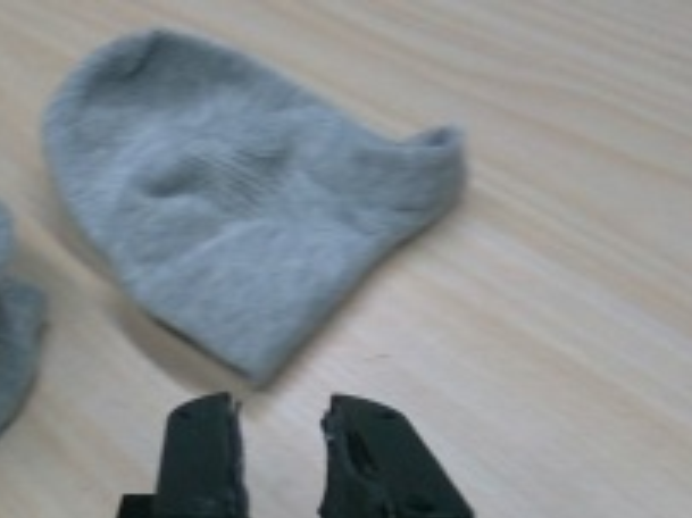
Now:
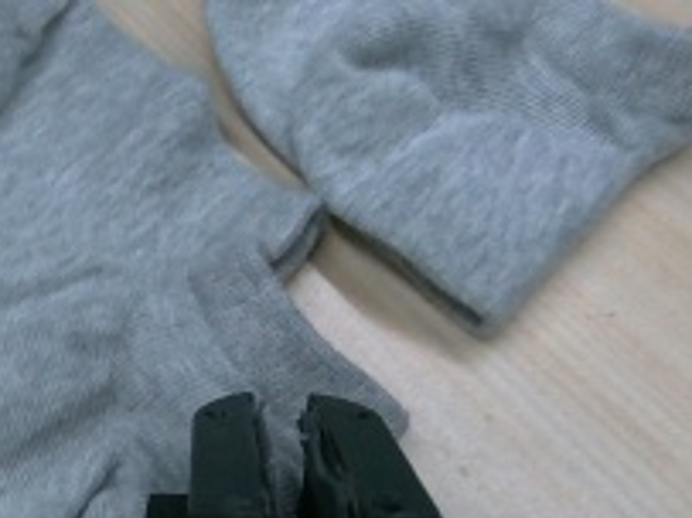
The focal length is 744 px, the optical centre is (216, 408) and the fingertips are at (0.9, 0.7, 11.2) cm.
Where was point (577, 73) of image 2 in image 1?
[327, 181]
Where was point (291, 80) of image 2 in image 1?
[114, 207]
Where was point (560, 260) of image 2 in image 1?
[320, 320]
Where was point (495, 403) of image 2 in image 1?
[294, 437]
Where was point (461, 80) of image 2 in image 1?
[238, 196]
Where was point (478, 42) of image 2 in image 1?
[246, 168]
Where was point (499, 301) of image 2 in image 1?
[257, 359]
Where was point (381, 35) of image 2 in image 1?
[167, 172]
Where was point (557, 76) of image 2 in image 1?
[315, 185]
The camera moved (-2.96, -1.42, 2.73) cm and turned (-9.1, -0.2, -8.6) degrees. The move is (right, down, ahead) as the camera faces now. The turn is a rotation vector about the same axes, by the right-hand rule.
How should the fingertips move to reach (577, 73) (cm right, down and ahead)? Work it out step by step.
Same point in image 1: (327, 181)
Lens distortion: small
Without the rotation = (327, 181) rotated by (9.1, 0.2, 8.6) degrees = (381, 66)
Shift in x = 381 - 577 = -196 px
Pixels from centre = 381 - 216 = 165 px
Depth = (focal length * move right - pixels from centre * move ahead) / shift = (744 * (-2.96) - 165 * 2.73) / (-196) = (-2202.24 - 450.45) / (-196) = -2652.69 / (-196) = 13.5 cm
Right of the camera = (x - centre x) * depth / focal length = (577 - 216) * 13.5 / 744 = 6.6 cm
Down from the camera = (y - centre y) * depth / focal length = (73 - 408) * 13.5 / 744 = -6.1 cm
Offset = (right, down, depth) - fingertips = (6.6, -6.1, 13.5) - (0.9, 0.7, 11.2) = (5.7, -6.8, 2.3) cm
Would closing now pinch that exact spot? no
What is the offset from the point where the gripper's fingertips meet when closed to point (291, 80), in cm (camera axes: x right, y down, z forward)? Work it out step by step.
Same point in image 1: (114, 207)
Lens distortion: small
Without the rotation = (114, 207) rotated by (9.1, 0.2, 8.6) degrees = (153, 60)
Shift in x = 153 - 291 = -138 px
Pixels from centre = 153 - 216 = -63 px
Depth = (focal length * move right - pixels from centre * move ahead) / shift = (744 * (-2.96) - (-63) * 2.73) / (-138) = (-2202.24 - (-171.99)) / (-138) = -2030.25 / (-138) = 14.7 cm
Right of the camera = (x - centre x) * depth / focal length = (291 - 216) * 14.7 / 744 = 1.5 cm
Down from the camera = (y - centre y) * depth / focal length = (80 - 408) * 14.7 / 744 = -6.5 cm
Offset = (right, down, depth) - fingertips = (1.5, -6.5, 14.7) - (0.9, 0.7, 11.2) = (0.6, -7.2, 3.5) cm
Would closing now pinch that exact spot? no
